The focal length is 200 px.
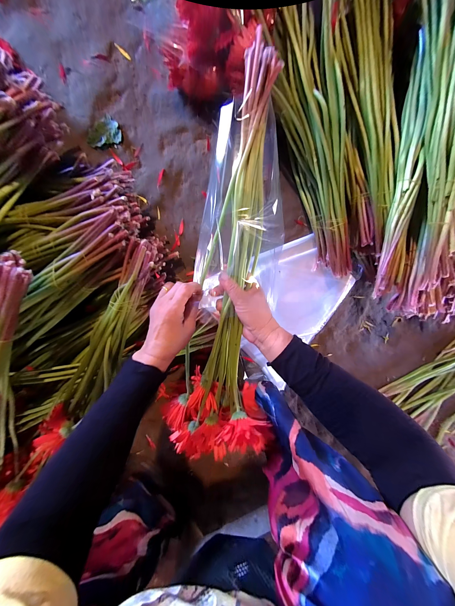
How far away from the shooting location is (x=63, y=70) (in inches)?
16.99

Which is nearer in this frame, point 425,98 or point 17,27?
point 425,98

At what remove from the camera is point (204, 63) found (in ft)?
1.196

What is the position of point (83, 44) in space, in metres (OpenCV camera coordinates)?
(-0.307, -0.549, 0.433)

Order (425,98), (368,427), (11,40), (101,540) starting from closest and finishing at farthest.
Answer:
(368,427) < (425,98) < (101,540) < (11,40)

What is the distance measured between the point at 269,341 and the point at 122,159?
1.656ft

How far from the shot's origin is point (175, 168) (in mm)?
459

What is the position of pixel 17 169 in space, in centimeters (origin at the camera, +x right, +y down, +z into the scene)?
(-33.9, -21.6, 32.9)

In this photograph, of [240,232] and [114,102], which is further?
[114,102]

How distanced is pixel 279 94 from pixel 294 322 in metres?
0.440

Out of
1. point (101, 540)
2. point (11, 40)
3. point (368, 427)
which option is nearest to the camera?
point (368, 427)

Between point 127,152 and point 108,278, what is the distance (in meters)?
0.309

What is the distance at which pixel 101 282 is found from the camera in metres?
0.354

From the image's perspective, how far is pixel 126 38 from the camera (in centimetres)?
44.1

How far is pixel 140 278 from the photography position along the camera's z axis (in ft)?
1.015

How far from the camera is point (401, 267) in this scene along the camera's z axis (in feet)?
1.117

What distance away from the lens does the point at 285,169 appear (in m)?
0.458

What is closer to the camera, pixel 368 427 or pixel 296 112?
pixel 368 427

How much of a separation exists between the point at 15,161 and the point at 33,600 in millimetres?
521

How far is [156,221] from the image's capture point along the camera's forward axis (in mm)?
474

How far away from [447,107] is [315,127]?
17.3cm

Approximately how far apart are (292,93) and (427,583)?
583 millimetres

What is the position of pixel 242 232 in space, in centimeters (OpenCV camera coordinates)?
(2.2, -10.0, 29.0)
